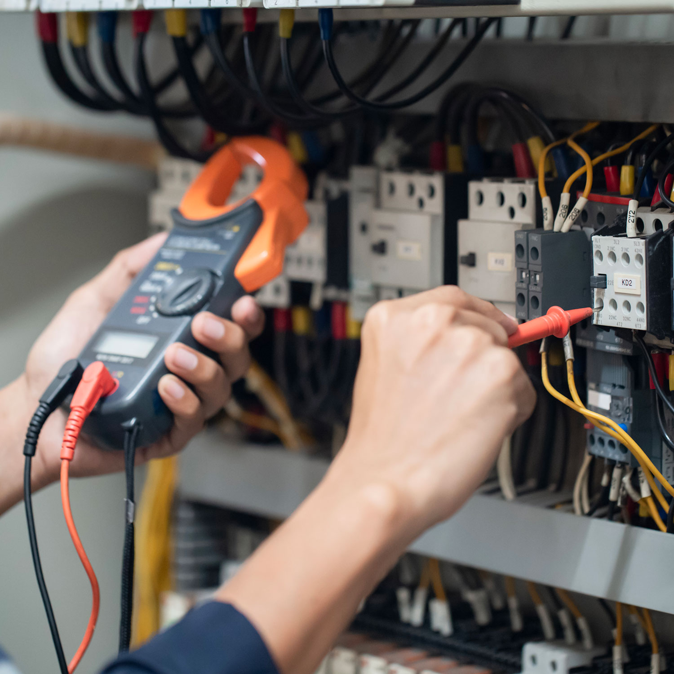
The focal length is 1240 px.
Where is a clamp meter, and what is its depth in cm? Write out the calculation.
Location: (195, 279)
Edges: (92, 435), (284, 149)
Size in the image = √((284 - 92)² + (435 - 149)²) = 344 px
True size ≈ 22.5 cm
Distance = focal length · true size / size in the image = 1240 · 22.5 / 344 = 81.1 cm
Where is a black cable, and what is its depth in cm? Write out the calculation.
Location: (127, 540)
Edges: (123, 652), (133, 419)
Size in the image = √((133 - 123)² + (652 - 419)²) = 233 px
True size ≈ 13.7 cm
Distance = focal length · true size / size in the image = 1240 · 13.7 / 233 = 72.9 cm
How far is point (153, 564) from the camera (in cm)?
105.6
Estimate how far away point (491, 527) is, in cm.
83.8
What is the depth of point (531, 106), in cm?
78.8
